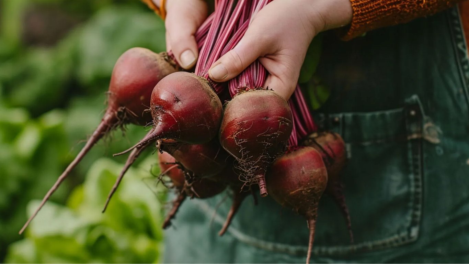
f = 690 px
The estimate for the length of the overall pocket at <364, 193> is 0.191 meters.
In the real world, the longest dimension of the beet root at <123, 99> is about 0.188 meters.
